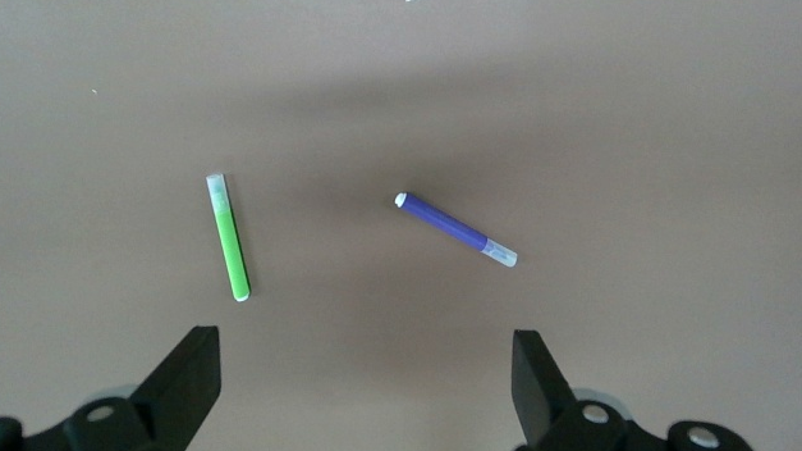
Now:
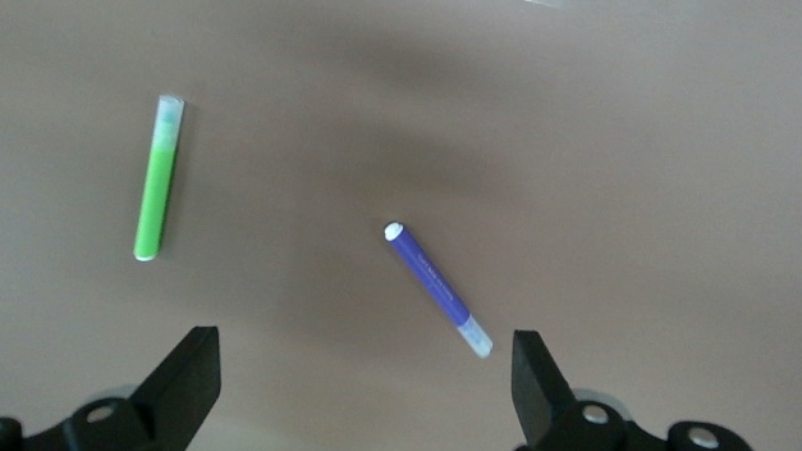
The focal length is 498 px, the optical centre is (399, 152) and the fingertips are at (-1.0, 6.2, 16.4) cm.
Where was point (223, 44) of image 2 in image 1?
[231, 124]
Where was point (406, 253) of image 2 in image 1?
[415, 210]
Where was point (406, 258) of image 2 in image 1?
[417, 214]
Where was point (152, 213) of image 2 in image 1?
[234, 261]
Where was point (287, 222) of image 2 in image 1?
[327, 227]
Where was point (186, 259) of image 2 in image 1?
[271, 287]
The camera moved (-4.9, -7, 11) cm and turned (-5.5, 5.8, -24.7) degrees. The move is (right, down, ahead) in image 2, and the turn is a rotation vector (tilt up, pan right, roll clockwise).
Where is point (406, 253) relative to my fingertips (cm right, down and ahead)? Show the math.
Match in image 1: (415, 210)
Lens distortion: small
With the camera's turn undone = (415, 210) rotated by (5.5, -5.8, 24.7) degrees = (351, 154)
Shift in y = 154 − 253 = -99 px
Pixels from centre = 154 − 152 = 2 px
Depth = (focal length × move down − pixels from centre × move ahead) / shift = (498 × (-7) − 2 × 11) / (-99) = (-3486 − 22) / (-99) = -3508 / (-99) = 35.4 cm
Right of the camera = (x − centre x) × depth / focal length = (406 − 399) × 35.4 / 498 = 0.5 cm
Down from the camera = (y − centre y) × depth / focal length = (253 − 152) × 35.4 / 498 = 7.2 cm
Offset = (right, down, depth) − fingertips = (0.5, 7.2, 35.4) − (-1.0, 6.2, 16.4) = (1.5, 1.0, 19.0) cm
Between the fingers? no
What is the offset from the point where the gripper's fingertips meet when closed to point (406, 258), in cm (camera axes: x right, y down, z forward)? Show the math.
Match in image 1: (417, 214)
Lens distortion: small
With the camera's turn undone = (417, 214) rotated by (5.5, -5.8, 24.7) degrees = (351, 159)
Shift in y = 159 − 258 = -99 px
Pixels from centre = 159 − 152 = 7 px
Depth = (focal length × move down − pixels from centre × move ahead) / shift = (498 × (-7) − 7 × 11) / (-99) = (-3486 − 77) / (-99) = -3563 / (-99) = 36.0 cm
Right of the camera = (x − centre x) × depth / focal length = (406 − 399) × 36.0 / 498 = 0.5 cm
Down from the camera = (y − centre y) × depth / focal length = (258 − 152) × 36.0 / 498 = 7.7 cm
Offset = (right, down, depth) − fingertips = (0.5, 7.7, 36.0) − (-1.0, 6.2, 16.4) = (1.5, 1.5, 19.6) cm
Between the fingers? no
